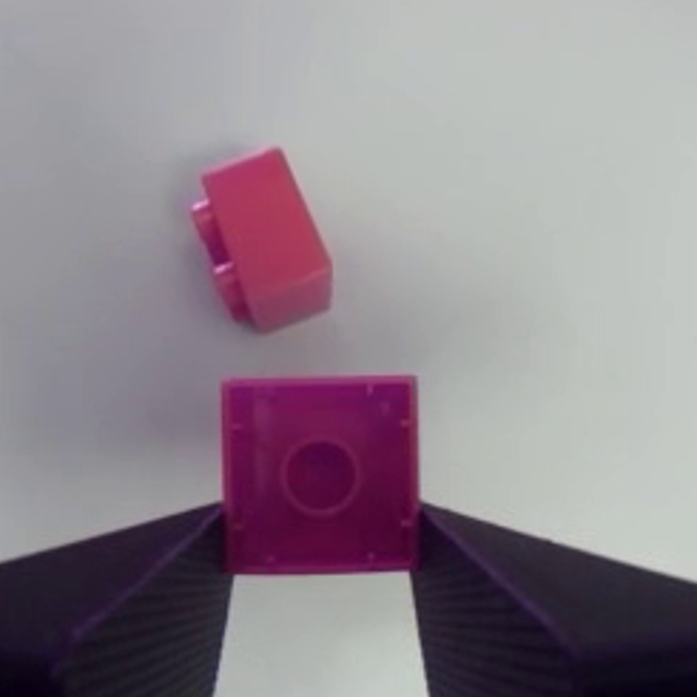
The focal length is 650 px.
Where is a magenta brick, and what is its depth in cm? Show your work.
Position in the image: (320, 450)
Opposite edges: (317, 379), (322, 573)
Size in the image = √((322 − 317)² + (573 − 379)²) = 194 px
True size ≈ 3.2 cm
Depth = focal length × true size / size in the image = 650 × 3.2 / 194 = 10.7 cm
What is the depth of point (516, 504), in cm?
15.3
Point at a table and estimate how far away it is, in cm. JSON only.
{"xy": [669, 297], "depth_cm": 16.5}
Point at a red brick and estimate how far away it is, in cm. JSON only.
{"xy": [263, 240], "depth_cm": 13.4}
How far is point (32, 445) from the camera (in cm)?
15.4
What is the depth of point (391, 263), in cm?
16.6
